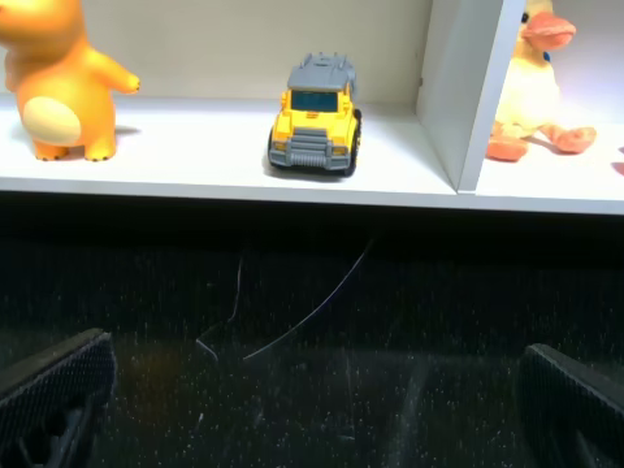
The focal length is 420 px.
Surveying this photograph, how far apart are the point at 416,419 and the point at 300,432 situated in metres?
0.069

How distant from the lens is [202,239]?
0.401 metres

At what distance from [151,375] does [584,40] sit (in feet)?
1.466

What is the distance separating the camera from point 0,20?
24.9 centimetres

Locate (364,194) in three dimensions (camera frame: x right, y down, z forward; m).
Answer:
(0.037, -0.028, 0.299)

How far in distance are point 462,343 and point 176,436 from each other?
19.8 cm

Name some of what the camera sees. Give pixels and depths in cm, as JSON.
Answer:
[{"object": "black table", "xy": [303, 299], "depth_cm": 33.6}, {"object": "orange toy animal", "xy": [56, 72], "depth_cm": 28.7}, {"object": "seated plush duck", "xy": [531, 78], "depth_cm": 33.6}]

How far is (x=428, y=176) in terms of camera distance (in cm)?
31.6

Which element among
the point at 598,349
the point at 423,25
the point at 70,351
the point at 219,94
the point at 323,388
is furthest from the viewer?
the point at 219,94

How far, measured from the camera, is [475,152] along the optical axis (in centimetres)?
28.4

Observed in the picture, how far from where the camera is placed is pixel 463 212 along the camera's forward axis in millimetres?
447

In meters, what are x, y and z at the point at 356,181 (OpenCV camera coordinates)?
(0.032, -0.038, 0.307)

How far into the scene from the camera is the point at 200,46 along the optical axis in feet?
1.379

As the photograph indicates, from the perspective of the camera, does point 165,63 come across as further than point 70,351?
Yes

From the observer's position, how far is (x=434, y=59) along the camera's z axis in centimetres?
37.2

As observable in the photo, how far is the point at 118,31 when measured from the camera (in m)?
0.415

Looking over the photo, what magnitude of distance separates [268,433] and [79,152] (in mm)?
262

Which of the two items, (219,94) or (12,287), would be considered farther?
(219,94)
